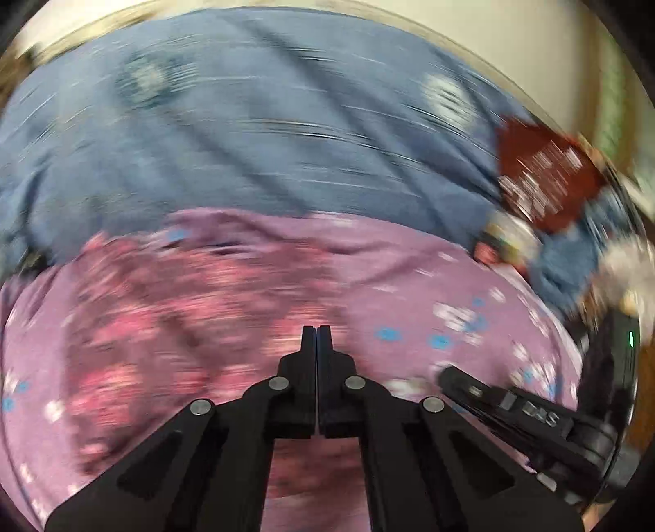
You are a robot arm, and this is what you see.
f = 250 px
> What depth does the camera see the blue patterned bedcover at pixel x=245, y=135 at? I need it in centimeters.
31.1 cm
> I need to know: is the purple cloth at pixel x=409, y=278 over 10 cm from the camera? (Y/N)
Y
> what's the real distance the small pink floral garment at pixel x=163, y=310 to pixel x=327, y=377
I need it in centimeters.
22.5 cm
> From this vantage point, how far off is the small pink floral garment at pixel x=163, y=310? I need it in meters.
0.239 m
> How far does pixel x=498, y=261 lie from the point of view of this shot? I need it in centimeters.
43.7 cm
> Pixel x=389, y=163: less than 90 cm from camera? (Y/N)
Y
